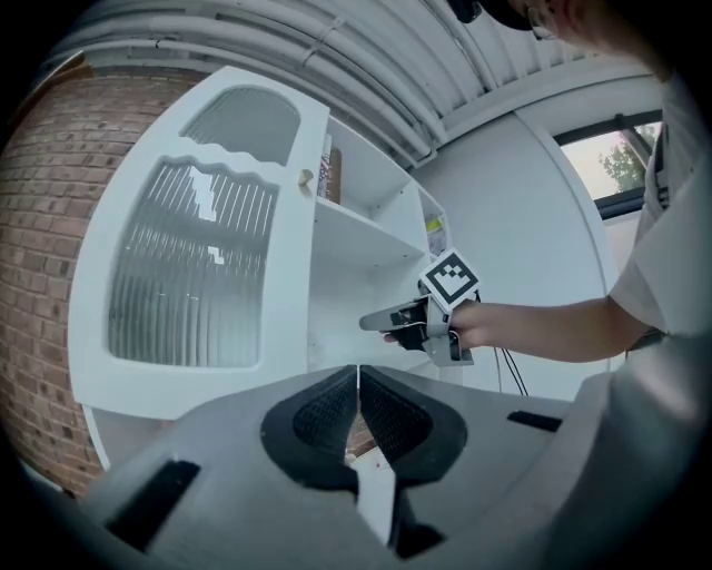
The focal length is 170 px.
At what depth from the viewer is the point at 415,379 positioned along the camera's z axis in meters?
0.09

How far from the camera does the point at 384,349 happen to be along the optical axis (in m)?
0.62

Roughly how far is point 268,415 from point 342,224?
0.34 meters

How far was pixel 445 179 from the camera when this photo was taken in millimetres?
1093

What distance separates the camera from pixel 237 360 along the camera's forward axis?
15.3cm

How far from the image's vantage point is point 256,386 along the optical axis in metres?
0.15

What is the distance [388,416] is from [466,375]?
1054 mm

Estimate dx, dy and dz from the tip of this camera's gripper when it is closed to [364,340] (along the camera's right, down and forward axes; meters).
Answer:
(0.020, 0.149, 0.475)

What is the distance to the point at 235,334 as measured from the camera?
157 millimetres

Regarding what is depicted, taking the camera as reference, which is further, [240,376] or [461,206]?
[461,206]

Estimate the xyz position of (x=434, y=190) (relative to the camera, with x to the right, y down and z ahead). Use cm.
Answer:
(61.8, -73.8, 116.2)

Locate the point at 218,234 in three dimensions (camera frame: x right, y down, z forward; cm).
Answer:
(-16.3, -5.9, 16.1)

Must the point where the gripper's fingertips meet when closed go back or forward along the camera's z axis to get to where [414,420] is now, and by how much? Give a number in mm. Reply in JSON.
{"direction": "back", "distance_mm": 51}

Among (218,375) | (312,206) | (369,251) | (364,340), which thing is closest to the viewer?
(218,375)

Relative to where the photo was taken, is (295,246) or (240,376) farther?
(295,246)

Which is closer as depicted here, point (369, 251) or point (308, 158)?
point (308, 158)

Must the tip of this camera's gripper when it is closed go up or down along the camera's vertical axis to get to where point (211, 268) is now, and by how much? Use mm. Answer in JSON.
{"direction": "up", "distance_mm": 70}

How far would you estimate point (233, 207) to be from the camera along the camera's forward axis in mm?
174

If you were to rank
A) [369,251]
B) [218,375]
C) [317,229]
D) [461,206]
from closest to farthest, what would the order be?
[218,375] → [317,229] → [369,251] → [461,206]

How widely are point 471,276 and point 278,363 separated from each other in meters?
0.27

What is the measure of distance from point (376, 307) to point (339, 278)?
0.19 metres

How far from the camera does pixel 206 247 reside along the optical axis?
15.1 cm

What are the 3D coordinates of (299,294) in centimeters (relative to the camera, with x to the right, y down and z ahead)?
(-7.3, 1.4, 20.9)

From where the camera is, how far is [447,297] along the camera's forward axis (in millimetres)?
203

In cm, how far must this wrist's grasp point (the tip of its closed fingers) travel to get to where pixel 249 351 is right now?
14.0

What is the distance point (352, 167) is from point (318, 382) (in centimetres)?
63.6

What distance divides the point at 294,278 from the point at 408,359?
345 millimetres
